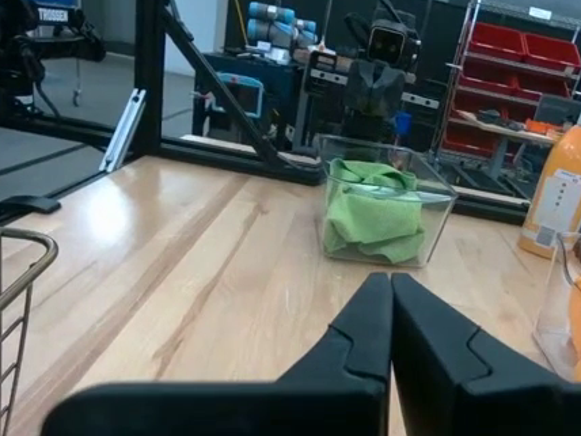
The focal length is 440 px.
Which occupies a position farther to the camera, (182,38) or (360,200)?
(182,38)

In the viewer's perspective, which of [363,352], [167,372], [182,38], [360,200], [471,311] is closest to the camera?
[363,352]

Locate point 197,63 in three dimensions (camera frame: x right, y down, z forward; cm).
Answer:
(-14.3, -24.3, 71.1)

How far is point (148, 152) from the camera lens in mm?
762

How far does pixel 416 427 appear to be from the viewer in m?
0.076

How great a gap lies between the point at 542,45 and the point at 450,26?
0.825m

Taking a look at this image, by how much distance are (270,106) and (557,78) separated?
263.5 centimetres

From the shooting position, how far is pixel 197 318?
379 mm

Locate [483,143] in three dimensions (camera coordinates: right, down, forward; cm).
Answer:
(159.4, -61.6, 343.6)

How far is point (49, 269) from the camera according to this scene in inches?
16.55

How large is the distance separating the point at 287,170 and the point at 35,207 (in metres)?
0.360

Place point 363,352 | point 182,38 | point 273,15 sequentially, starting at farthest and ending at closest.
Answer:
point 273,15
point 182,38
point 363,352

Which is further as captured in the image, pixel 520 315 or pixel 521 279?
pixel 521 279

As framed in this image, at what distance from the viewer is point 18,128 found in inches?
31.76

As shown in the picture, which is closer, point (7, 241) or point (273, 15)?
point (7, 241)

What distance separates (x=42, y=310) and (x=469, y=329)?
0.373 metres

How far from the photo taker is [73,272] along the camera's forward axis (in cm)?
42.0

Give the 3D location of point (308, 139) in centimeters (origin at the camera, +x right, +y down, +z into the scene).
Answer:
(12.6, -50.1, 281.0)

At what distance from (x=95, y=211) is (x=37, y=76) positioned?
40.0 cm

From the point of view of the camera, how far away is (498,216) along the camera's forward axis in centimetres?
71.2

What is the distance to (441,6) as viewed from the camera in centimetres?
377.2

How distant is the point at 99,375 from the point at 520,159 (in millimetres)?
3621

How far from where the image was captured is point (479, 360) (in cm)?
6.2
